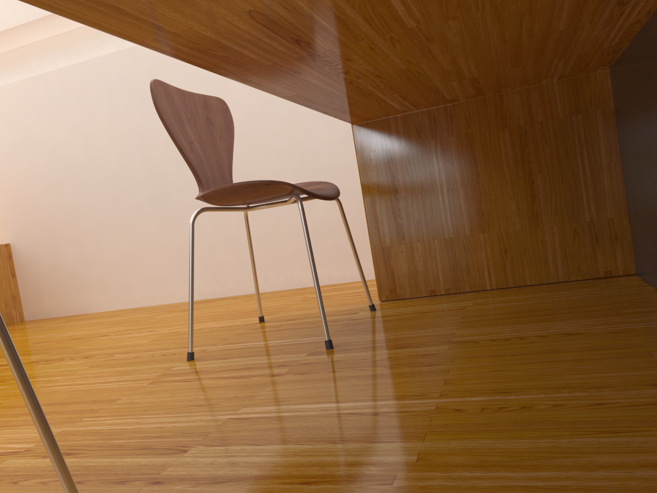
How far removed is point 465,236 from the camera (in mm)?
1679

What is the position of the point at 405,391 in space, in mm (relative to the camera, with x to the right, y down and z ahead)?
(121, 228, 894)

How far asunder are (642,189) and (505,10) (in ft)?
2.24

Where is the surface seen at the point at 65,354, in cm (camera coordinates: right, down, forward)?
(-82, 33, 176)

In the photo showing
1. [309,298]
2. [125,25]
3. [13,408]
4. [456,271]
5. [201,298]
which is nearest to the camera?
[125,25]

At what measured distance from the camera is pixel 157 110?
53.4 inches

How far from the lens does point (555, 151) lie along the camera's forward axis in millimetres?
1579

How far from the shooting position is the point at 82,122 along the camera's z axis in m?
2.76

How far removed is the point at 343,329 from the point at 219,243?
1280mm

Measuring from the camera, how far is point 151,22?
0.69 metres

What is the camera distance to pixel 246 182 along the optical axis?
1.30 meters

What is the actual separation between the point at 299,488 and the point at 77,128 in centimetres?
260

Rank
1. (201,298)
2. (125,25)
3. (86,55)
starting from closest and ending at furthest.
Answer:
(125,25), (201,298), (86,55)

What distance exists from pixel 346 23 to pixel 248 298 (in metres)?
1.74

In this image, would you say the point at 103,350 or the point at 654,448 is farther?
the point at 103,350

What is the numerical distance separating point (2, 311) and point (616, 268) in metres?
2.79

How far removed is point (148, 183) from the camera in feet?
8.78

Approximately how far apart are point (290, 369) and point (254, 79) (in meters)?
0.56

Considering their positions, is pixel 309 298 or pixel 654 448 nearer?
pixel 654 448

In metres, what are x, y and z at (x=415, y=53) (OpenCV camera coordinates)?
(0.16, -0.35, 1.04)

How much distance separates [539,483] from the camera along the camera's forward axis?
56 centimetres

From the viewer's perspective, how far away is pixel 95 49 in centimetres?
295
